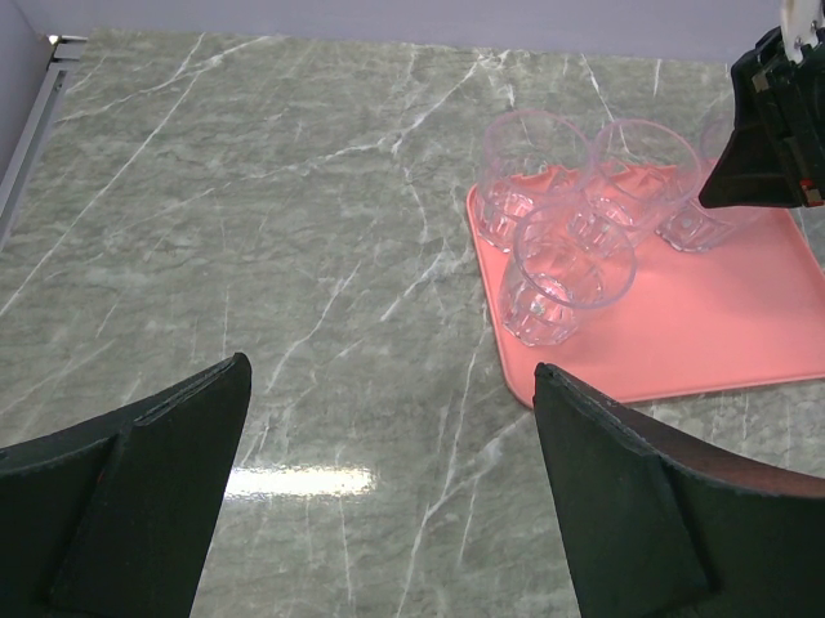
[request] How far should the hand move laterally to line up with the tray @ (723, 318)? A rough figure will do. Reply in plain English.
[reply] Close to 27 cm right.
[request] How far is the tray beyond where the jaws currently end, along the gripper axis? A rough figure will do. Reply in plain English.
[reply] About 19 cm, forward only.
